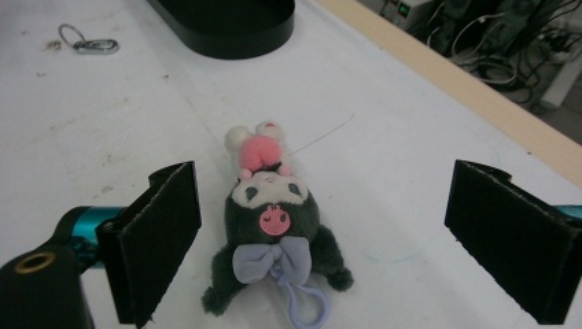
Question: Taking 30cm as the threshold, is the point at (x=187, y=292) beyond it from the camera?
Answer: no

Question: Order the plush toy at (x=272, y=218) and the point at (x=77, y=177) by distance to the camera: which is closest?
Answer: Going with the plush toy at (x=272, y=218).

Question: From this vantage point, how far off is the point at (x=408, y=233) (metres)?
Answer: I'd estimate 0.235m.

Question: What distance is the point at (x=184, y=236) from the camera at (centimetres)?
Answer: Around 8.8cm.

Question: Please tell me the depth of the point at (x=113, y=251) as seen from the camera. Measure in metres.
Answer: It's 0.062m away.

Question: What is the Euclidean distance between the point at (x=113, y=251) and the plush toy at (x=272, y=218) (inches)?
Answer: I'd say 5.0in.

